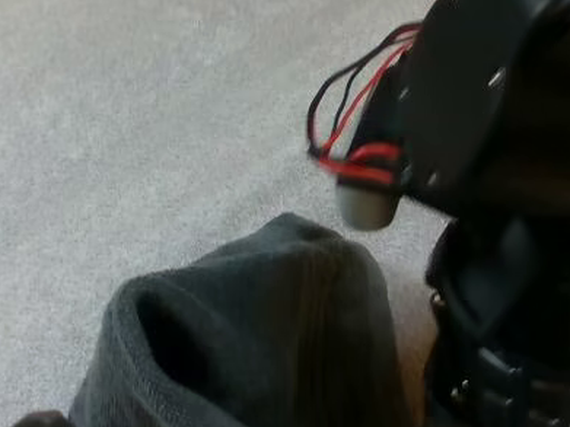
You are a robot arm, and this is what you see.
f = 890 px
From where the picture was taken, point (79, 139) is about 0.55 metres away.
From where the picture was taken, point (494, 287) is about 0.28 metres away.
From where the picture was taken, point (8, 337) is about 0.46 metres away.
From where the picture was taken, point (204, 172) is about 0.54 metres away.
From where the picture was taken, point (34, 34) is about 0.61 metres away.
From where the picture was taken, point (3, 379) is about 0.44 metres away.
